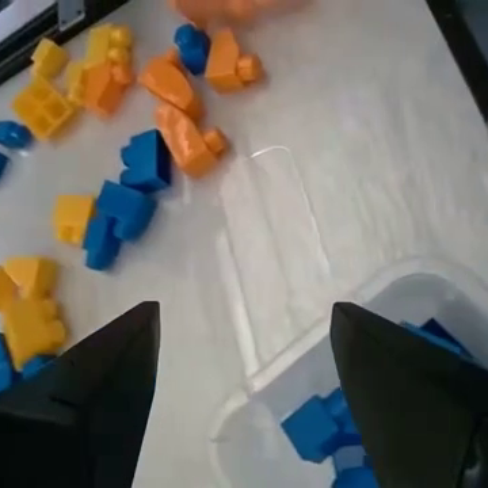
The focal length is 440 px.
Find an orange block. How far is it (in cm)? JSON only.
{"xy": [195, 148], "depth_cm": 47.4}
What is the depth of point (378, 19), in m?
0.443
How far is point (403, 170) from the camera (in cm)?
39.6
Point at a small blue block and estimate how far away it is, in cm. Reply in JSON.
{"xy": [311, 427], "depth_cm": 32.1}
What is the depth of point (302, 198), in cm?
43.5
